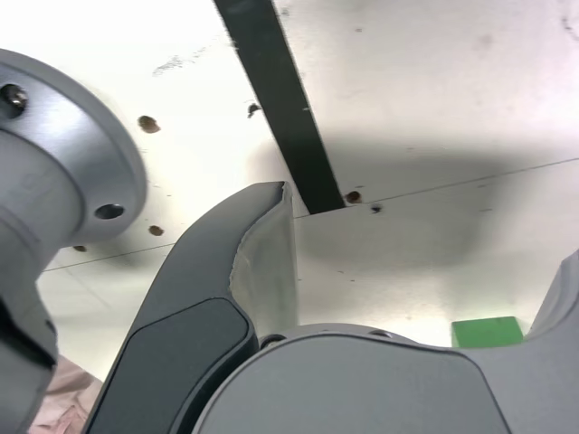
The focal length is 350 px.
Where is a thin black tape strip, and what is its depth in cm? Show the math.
Pixel: (281, 99)
Opposite edges: (263, 111), (305, 92)
Span in the image = sqrt((305 - 263)^2 + (111 - 92)^2) = 46 px
Actual span ≈ 2.0 cm
Distance from the camera = focal length * actual span / span in the image = 350 * 2.0 / 46 = 15.2 cm
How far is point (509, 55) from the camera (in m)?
0.13
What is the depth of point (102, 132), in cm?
15.4
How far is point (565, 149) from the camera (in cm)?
15.2
